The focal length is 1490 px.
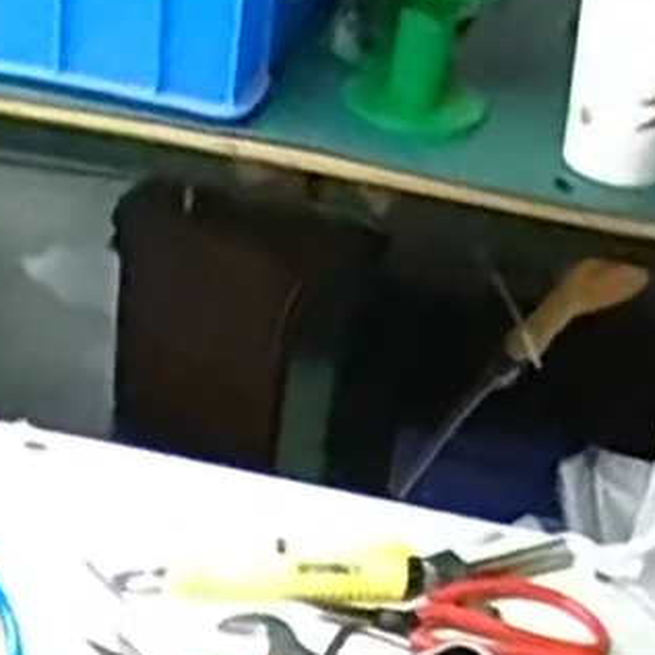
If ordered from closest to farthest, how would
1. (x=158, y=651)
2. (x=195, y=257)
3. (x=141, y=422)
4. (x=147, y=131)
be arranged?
(x=158, y=651), (x=147, y=131), (x=195, y=257), (x=141, y=422)

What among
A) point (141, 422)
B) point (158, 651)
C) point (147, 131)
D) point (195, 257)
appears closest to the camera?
point (158, 651)

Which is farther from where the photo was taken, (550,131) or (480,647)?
(550,131)

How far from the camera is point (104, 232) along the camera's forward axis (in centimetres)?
199.9

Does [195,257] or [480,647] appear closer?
[480,647]

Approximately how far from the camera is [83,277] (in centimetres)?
206.3

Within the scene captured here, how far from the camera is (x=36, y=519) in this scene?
65.1 centimetres

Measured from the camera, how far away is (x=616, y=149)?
0.685m

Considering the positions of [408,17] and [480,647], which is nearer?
[480,647]

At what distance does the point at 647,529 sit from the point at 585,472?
375 millimetres

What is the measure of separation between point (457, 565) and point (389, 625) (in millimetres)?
53

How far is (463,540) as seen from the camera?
0.681 meters

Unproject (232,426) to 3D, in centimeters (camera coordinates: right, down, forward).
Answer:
(-11.2, 11.7, 174.5)

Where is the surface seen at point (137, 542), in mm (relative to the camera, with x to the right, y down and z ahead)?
(-83, 94, 644)

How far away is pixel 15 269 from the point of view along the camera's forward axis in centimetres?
200.1

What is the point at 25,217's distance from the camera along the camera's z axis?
201.1cm

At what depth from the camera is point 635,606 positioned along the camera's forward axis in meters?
0.658

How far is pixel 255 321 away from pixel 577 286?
32.28 inches

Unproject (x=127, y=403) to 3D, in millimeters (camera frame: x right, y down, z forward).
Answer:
(-241, 92, 1773)

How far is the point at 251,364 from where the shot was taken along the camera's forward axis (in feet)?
5.468

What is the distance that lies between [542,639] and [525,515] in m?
0.517

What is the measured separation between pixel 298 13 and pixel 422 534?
0.269 metres

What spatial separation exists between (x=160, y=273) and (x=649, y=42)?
3.420 ft
